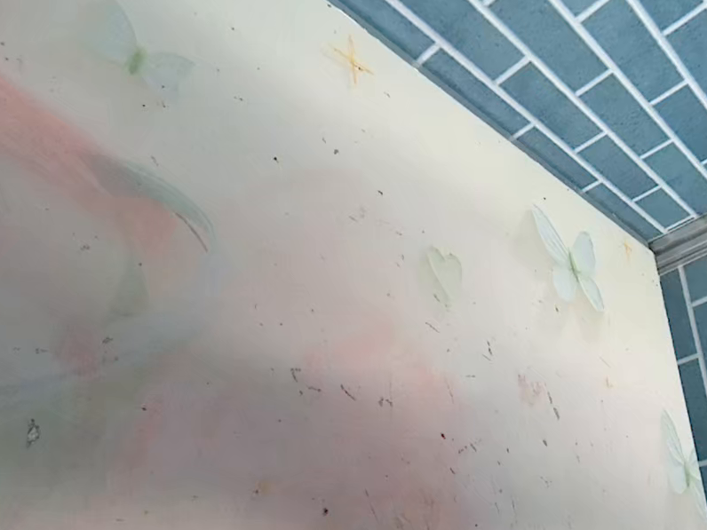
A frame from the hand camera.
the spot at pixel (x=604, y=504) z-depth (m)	0.424
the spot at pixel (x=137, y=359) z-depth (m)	0.256
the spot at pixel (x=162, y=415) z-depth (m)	0.251
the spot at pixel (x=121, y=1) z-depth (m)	0.330
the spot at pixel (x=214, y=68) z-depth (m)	0.348
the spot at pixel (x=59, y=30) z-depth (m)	0.303
